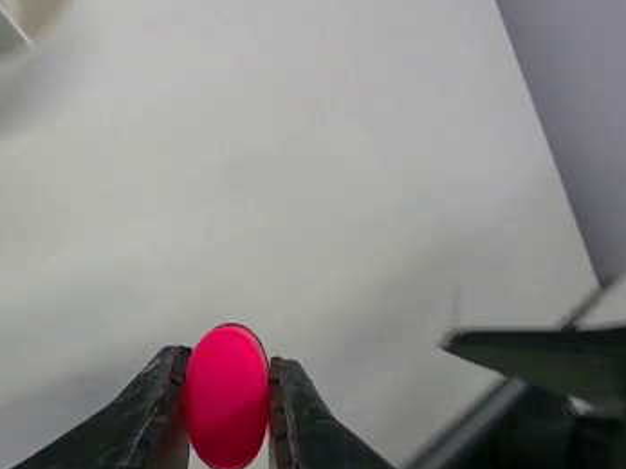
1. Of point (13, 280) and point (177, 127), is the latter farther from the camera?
Yep
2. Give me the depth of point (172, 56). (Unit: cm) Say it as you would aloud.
Forty-three centimetres
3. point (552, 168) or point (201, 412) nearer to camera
Point (201, 412)
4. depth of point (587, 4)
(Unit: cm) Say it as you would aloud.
Sixty-nine centimetres
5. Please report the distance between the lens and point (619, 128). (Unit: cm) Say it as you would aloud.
Seventy-one centimetres
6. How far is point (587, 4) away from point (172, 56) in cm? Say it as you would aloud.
Forty-four centimetres
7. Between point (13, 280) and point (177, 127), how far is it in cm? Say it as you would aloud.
Fourteen centimetres
